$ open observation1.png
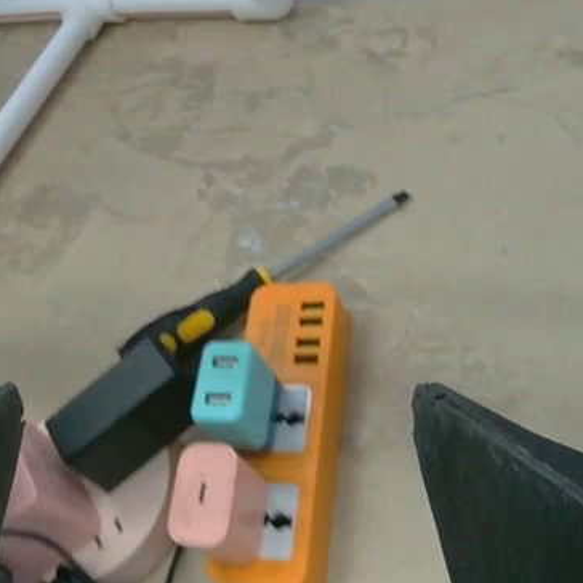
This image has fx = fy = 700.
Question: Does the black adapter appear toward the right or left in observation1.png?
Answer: Left

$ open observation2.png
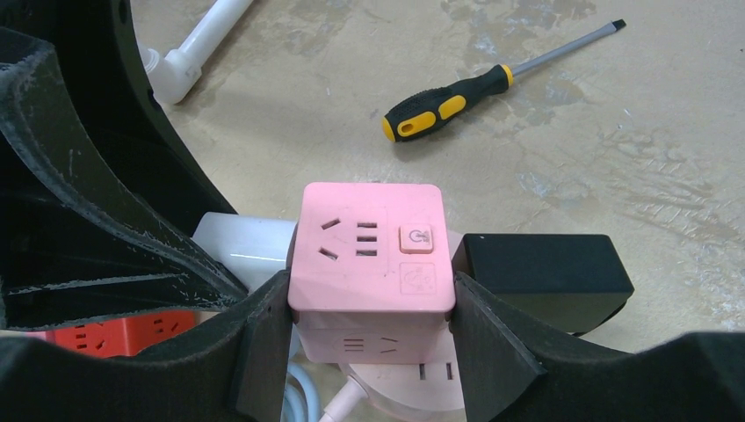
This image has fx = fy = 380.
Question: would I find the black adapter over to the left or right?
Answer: Right

